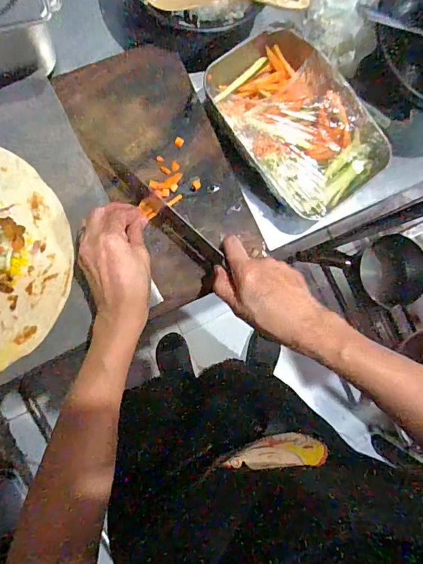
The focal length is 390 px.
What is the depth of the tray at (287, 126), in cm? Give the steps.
Opposite edges: (232, 48), (355, 193)
Actual span ≈ 23.5 cm
Span in pixels = √((355 - 232)² + (193 - 48)²) = 190 px
Distance from the camera = focal length · actual span / span in pixels = 390 · 23.5 / 190 = 48.2 cm
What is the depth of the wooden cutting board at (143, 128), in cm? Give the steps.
Opposite edges: (110, 57), (210, 291)
Actual span ≈ 29.8 cm
Span in pixels = √((210 - 110)² + (291 - 57)²) = 254 px
Distance from the camera = focal length · actual span / span in pixels = 390 · 29.8 / 254 = 45.8 cm
